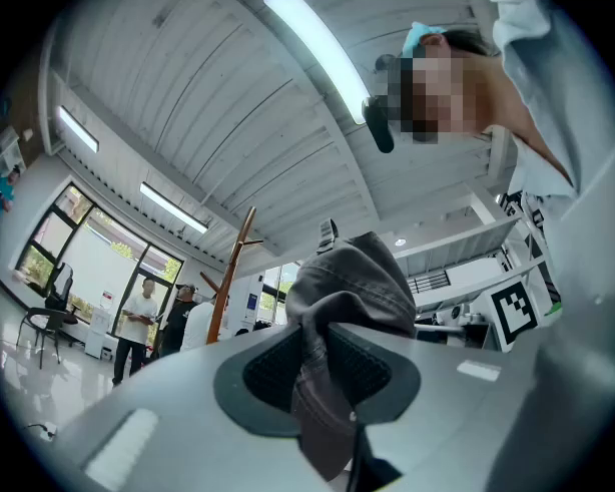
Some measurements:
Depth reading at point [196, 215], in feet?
8.0
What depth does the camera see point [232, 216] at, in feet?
7.8
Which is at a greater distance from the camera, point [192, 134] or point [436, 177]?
point [436, 177]
